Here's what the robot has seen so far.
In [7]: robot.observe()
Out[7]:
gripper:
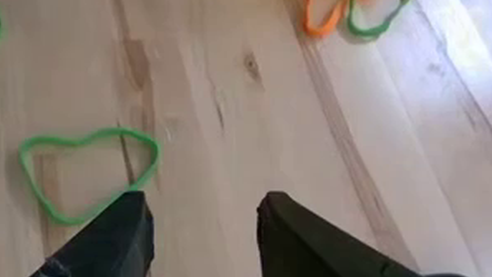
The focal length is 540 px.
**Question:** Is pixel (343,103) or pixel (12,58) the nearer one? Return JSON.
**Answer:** {"estimate": "pixel (12,58)"}

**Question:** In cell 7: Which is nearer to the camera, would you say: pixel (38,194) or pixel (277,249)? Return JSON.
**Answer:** {"estimate": "pixel (277,249)"}

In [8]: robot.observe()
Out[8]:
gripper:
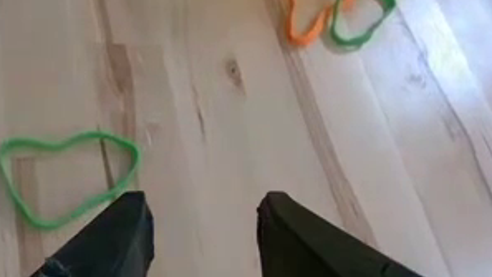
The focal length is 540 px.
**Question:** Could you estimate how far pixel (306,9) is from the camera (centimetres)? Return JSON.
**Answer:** {"estimate_cm": 36.0}

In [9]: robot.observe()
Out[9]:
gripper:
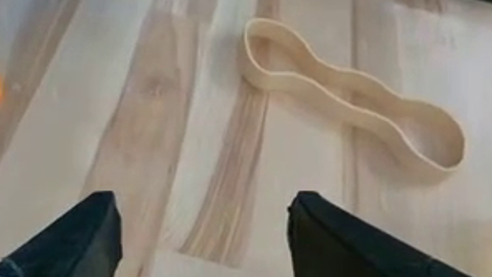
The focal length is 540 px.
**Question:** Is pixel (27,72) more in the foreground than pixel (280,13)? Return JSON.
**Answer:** {"estimate": true}

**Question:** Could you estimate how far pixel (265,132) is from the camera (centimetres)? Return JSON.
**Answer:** {"estimate_cm": 31.9}

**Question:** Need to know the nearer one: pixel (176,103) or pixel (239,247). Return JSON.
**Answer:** {"estimate": "pixel (239,247)"}

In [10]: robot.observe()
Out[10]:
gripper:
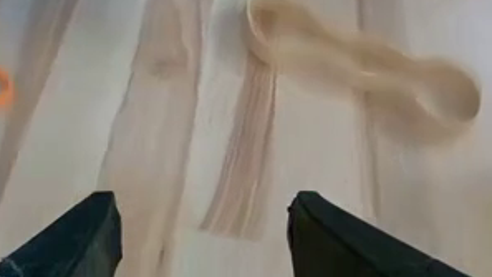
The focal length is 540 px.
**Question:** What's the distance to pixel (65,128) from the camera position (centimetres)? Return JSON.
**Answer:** {"estimate_cm": 27.9}

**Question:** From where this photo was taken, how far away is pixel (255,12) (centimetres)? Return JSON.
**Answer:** {"estimate_cm": 36.1}

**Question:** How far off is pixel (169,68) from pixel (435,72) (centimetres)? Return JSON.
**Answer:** {"estimate_cm": 16.0}

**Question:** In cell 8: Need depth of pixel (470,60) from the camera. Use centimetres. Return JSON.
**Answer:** {"estimate_cm": 39.9}

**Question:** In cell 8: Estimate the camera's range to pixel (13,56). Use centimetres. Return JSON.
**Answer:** {"estimate_cm": 26.1}

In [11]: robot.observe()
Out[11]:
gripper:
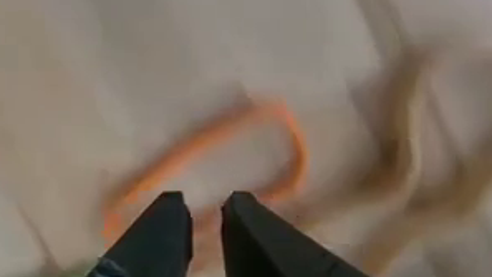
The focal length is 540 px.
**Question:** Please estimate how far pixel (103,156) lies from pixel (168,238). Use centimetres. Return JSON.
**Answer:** {"estimate_cm": 10.6}

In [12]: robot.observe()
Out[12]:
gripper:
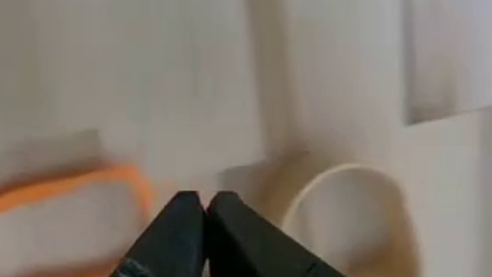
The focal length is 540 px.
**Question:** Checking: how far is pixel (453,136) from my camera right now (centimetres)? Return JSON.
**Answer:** {"estimate_cm": 17.5}

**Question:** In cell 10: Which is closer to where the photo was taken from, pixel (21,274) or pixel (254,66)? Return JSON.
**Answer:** {"estimate": "pixel (21,274)"}

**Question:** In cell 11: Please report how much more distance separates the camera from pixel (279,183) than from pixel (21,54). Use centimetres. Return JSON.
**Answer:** {"estimate_cm": 2.8}

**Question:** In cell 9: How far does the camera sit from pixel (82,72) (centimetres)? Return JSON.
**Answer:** {"estimate_cm": 30.7}

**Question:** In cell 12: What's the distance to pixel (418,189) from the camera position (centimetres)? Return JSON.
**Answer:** {"estimate_cm": 17.6}

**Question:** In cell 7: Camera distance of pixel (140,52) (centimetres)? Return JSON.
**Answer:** {"estimate_cm": 29.1}

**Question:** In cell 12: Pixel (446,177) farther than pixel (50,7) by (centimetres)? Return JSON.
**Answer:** {"estimate_cm": 5.3}

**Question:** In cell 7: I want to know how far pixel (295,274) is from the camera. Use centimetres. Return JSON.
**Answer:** {"estimate_cm": 8.7}

